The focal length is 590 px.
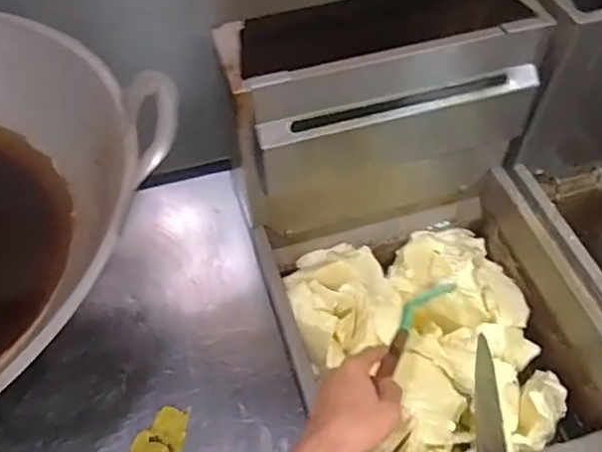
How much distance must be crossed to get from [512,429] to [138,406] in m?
0.47

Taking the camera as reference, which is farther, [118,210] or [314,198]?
[314,198]

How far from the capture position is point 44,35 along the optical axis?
0.67 m

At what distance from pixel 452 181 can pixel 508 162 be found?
0.292 feet

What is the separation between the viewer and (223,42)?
685 millimetres

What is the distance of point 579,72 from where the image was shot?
0.87 meters

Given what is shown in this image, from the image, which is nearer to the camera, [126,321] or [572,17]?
[572,17]

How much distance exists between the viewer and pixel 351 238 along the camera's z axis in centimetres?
95.4

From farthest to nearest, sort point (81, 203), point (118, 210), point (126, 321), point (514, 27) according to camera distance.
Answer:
point (126, 321) > point (514, 27) > point (81, 203) > point (118, 210)

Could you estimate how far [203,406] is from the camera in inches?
28.43

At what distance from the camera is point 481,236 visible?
988mm

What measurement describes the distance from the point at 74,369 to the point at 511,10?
2.379 ft

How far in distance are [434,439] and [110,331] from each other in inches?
18.11

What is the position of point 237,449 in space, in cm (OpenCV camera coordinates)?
(-7.5, 26.4, 69.4)

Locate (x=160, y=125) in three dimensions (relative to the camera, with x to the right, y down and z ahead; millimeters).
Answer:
(-120, -86, 498)

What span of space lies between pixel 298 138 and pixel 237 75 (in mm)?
102

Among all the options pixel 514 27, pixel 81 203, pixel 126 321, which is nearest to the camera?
pixel 81 203

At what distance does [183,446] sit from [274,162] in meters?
0.35

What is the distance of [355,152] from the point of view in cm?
76.1

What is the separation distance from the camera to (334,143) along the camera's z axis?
0.72m

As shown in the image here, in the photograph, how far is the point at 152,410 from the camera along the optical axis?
2.343 ft

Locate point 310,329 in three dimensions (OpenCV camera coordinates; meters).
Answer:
(0.012, 0.136, 0.773)

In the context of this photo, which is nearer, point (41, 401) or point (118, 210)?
point (118, 210)
